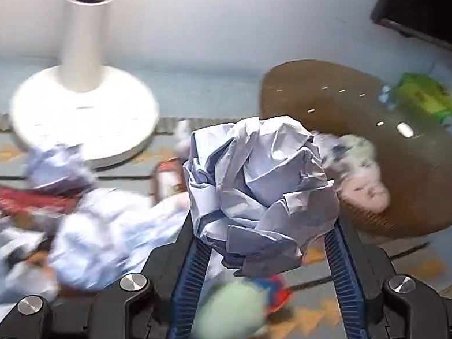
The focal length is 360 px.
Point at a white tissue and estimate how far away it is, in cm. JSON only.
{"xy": [261, 193], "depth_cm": 9.9}
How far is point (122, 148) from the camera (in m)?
0.30
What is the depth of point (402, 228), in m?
0.27
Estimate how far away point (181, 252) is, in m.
0.09
